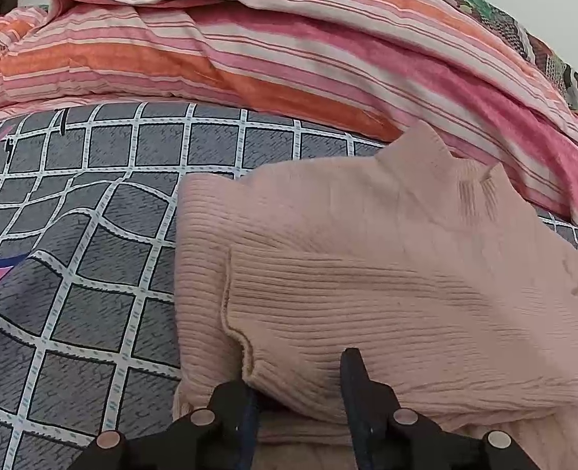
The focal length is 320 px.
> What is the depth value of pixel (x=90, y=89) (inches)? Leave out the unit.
12.1
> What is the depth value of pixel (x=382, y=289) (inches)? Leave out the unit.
5.7
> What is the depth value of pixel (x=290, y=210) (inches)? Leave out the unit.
7.2
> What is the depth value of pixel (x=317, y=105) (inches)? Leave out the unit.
11.5
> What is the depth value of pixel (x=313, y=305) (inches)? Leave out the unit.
5.1
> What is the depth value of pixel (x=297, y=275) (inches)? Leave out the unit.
5.3
